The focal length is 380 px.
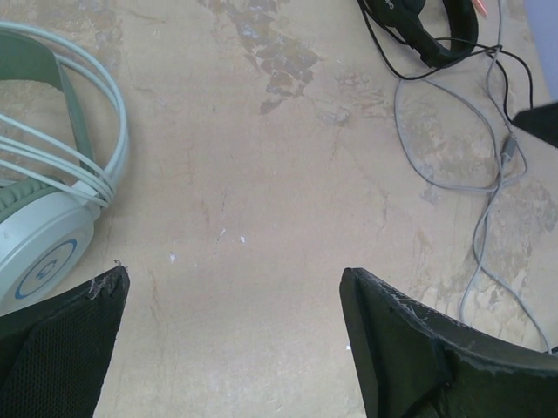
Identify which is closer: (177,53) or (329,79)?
(177,53)

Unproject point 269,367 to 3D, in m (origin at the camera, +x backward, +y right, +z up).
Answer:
(-0.361, -0.009, -0.154)

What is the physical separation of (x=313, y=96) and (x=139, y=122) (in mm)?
205

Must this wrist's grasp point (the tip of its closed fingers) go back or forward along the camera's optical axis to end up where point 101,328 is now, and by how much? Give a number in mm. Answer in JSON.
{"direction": "back", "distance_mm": 32}

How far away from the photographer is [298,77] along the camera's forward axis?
44.1 cm

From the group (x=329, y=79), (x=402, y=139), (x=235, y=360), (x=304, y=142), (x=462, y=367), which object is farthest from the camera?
(x=402, y=139)

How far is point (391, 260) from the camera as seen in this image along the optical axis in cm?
45.3

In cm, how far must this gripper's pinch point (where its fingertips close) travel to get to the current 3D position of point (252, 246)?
22.9

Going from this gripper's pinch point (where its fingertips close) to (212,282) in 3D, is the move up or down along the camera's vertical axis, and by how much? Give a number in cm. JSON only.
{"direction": "down", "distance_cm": 4.3}

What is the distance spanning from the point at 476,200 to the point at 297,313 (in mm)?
325

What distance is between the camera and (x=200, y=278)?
1.138ft

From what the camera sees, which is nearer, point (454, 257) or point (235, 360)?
point (235, 360)

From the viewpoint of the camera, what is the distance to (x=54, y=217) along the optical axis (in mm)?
223

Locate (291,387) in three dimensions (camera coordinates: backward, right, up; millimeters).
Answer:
(-367, 12, -177)

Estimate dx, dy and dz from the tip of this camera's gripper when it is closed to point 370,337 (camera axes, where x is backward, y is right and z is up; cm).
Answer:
(2.8, 4.3, -1.4)

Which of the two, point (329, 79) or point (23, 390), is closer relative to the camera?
point (23, 390)

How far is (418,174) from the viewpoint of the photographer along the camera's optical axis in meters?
0.50

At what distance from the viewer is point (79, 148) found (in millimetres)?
276

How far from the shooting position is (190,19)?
391mm

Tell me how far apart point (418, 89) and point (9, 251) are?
513 millimetres

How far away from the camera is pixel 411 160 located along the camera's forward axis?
0.50 m

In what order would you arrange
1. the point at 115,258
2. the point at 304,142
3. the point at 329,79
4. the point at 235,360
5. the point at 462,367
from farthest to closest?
the point at 329,79, the point at 304,142, the point at 235,360, the point at 115,258, the point at 462,367

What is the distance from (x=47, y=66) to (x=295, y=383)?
361 millimetres

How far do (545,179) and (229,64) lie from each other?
54.7 cm

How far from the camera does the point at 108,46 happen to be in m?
0.35

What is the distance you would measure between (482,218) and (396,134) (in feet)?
0.59

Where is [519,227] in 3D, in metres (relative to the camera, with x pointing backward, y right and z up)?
(-0.573, 0.359, -0.028)
